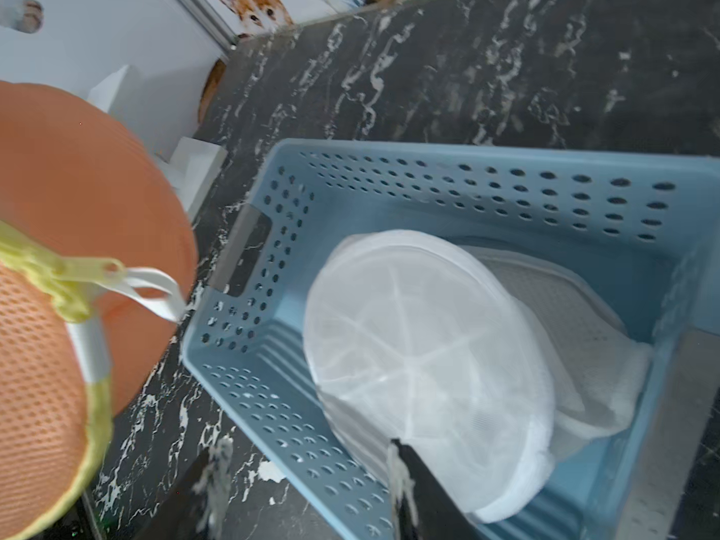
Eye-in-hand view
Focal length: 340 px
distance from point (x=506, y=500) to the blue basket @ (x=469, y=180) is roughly 0.175 m
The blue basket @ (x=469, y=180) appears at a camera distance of 0.246 m.
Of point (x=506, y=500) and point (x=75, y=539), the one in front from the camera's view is point (x=506, y=500).
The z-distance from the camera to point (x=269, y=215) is 0.320 m.
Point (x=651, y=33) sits 0.277 m from the camera.
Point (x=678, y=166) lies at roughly 0.169 m from the camera.
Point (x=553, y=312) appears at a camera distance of 0.215 m.
